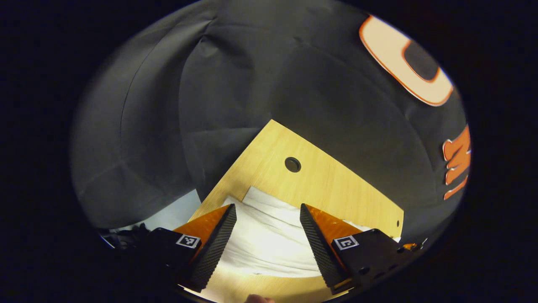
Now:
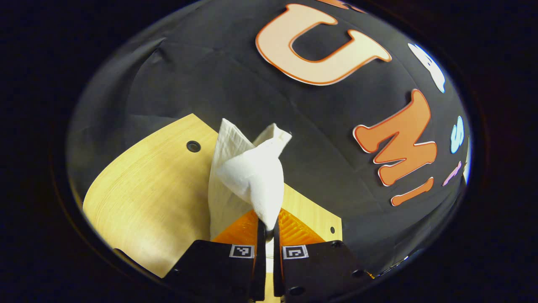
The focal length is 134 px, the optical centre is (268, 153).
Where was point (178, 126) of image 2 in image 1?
[263, 138]
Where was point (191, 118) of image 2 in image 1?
[273, 126]
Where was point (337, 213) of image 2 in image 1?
[403, 207]
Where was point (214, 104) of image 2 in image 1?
[310, 109]
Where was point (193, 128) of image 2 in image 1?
[283, 140]
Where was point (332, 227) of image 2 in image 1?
[398, 220]
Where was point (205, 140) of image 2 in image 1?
[300, 154]
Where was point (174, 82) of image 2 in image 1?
[247, 82]
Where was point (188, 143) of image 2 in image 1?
[285, 161]
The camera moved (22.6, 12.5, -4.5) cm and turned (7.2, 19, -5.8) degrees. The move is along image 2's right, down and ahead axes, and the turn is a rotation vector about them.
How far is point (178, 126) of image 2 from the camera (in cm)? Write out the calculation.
In image 1: (263, 138)
Lens distortion: too large to triangulate
Depth ≈ 47.3 cm
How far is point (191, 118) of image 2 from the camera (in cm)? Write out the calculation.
In image 1: (273, 126)
Lens distortion: too large to triangulate
Depth ≈ 54.9 cm
